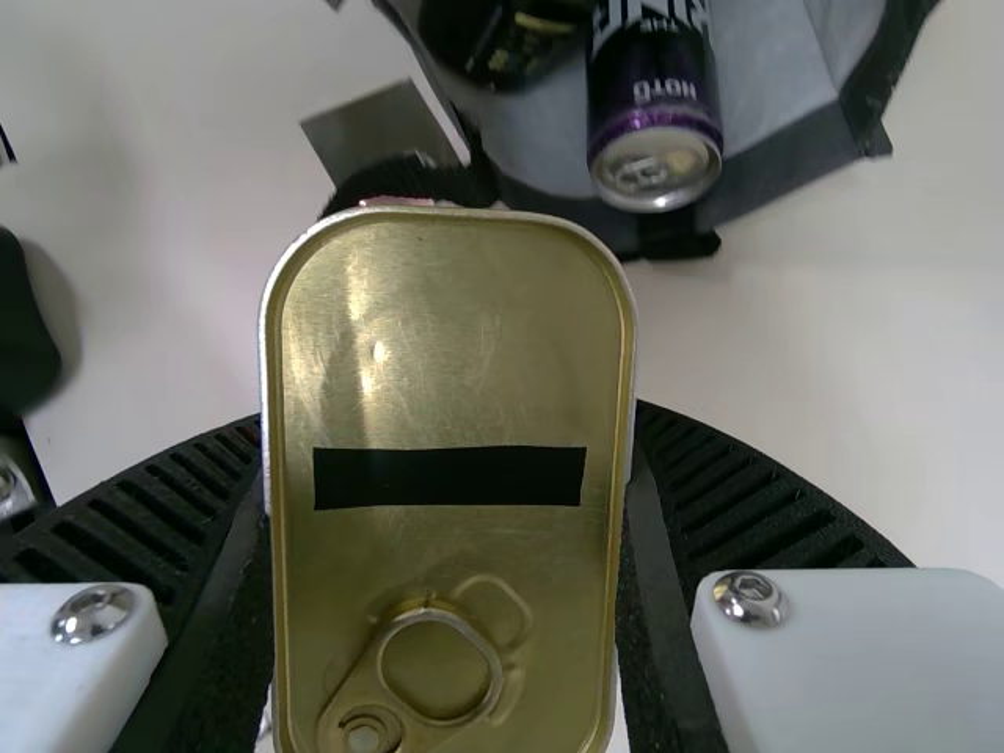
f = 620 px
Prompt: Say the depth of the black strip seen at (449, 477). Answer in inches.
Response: 3.7 inches

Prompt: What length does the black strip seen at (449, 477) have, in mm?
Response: 40 millimetres

